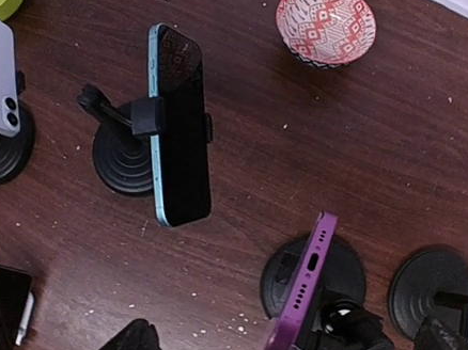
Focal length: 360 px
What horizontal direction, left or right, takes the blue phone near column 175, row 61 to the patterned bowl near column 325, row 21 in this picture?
Right.
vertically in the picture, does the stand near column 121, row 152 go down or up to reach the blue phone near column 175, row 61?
Up.
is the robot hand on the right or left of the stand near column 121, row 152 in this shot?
Right.
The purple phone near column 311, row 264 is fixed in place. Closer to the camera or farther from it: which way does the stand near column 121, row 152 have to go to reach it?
Closer.
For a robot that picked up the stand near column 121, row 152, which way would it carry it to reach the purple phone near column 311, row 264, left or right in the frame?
Right.
